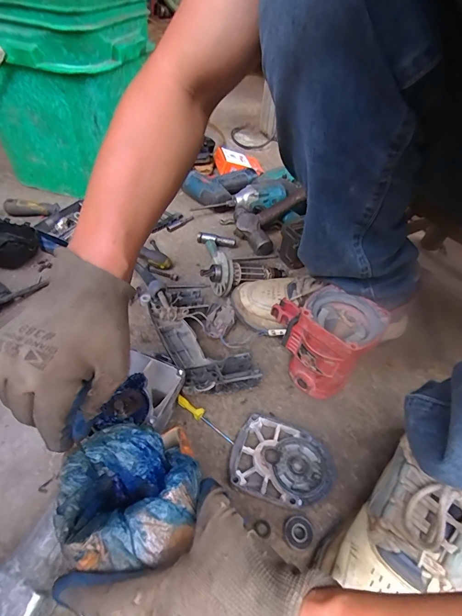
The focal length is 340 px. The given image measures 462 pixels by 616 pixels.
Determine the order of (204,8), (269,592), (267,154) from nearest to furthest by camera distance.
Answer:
(269,592) < (204,8) < (267,154)

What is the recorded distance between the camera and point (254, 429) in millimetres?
428

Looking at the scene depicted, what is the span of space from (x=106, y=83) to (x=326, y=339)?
61.1cm

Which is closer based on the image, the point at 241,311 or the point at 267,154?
the point at 241,311

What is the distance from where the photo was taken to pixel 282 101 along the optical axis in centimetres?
27.3

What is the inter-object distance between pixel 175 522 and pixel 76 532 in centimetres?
6.9

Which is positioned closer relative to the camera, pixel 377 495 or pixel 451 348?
pixel 377 495

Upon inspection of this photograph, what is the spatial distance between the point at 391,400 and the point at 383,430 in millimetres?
55

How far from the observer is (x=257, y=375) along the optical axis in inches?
17.98

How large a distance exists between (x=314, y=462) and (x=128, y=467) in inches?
8.84

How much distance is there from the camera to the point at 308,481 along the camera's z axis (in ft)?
1.277

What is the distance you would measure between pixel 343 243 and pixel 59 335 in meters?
0.281

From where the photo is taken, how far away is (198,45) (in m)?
0.292

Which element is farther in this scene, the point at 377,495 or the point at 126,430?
the point at 377,495

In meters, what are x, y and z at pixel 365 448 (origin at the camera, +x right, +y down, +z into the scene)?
(0.174, 0.182, 0.442)

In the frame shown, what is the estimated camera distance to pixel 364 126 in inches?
10.15

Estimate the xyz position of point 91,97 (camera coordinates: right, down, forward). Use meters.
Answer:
(-0.254, -0.382, 0.621)

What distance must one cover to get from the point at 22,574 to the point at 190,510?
0.537 feet

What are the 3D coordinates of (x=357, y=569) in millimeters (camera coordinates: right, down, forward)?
(113, 234, 306)

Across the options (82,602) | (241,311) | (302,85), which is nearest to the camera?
(82,602)

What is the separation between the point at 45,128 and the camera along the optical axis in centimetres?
67.6

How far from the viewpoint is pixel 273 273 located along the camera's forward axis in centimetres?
62.6

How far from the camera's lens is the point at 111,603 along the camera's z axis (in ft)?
0.685
